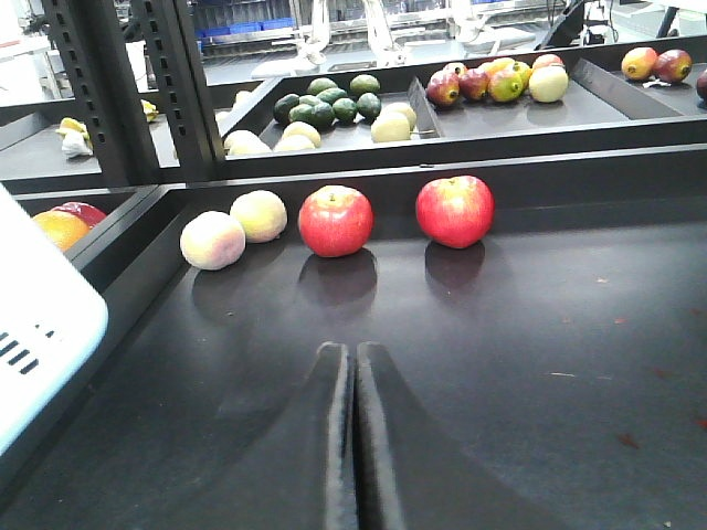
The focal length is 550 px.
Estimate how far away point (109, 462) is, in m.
0.453
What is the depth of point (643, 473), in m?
0.384
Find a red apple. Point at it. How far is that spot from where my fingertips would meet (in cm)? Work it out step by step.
Where the fingertips would meet: pixel (350, 386), depth ≈ 12.0 cm
Red apple: pixel (335, 221), depth ≈ 68.1 cm
Forward = object depth − fingertip depth = 68.1 − 12.0 = 56.1 cm
Right of the fingertips ≈ -1.9 cm
Down from the fingertips ≈ -6.5 cm
Distance = √(forward² + right² + down²) = √(56.1² + (-1.9)² + (-6.5)²) = 56.5 cm
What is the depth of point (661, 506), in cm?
36.1
